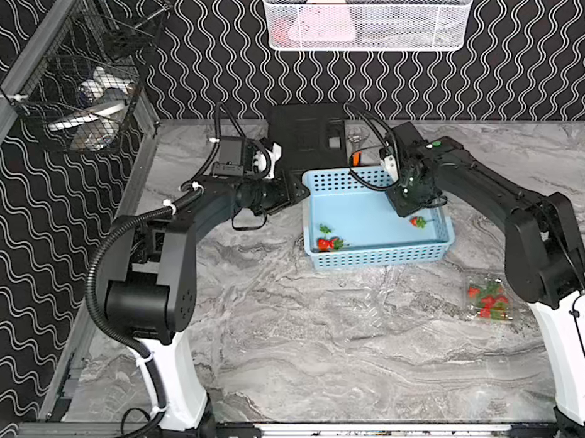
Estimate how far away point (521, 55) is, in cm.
111.7
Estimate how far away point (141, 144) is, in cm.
124.9
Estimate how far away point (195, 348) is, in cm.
86.5
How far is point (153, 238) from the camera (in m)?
0.557
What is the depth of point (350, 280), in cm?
95.1
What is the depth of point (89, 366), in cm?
84.5
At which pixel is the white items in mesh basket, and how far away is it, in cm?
(101, 99), 86.6 cm
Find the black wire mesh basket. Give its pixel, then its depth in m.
(80, 92), 0.851 m
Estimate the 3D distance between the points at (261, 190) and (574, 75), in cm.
81.5
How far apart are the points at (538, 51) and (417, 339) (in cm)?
71.3
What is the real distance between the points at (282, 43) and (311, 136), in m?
0.266
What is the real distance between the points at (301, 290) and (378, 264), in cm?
16.3
